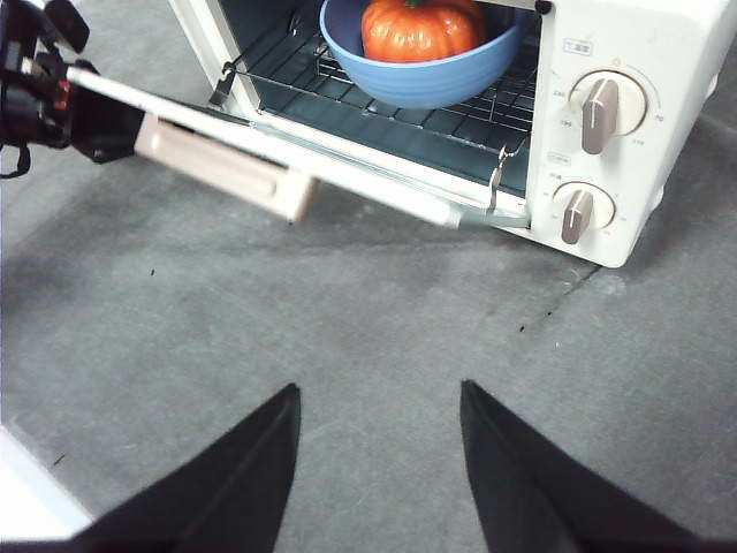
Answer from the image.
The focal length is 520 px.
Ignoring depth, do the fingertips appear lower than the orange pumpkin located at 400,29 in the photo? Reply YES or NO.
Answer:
YES
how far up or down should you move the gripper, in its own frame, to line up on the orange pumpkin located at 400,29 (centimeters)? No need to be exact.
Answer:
10 up
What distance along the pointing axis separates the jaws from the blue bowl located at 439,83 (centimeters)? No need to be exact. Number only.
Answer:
24
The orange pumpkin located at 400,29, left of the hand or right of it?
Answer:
right
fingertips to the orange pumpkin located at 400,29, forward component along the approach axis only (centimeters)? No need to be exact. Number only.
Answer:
26
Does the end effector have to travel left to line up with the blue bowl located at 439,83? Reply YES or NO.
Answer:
NO
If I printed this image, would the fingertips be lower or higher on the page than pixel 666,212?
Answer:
lower
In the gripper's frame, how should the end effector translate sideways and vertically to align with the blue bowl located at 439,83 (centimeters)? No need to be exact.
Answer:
4 right, then 7 up
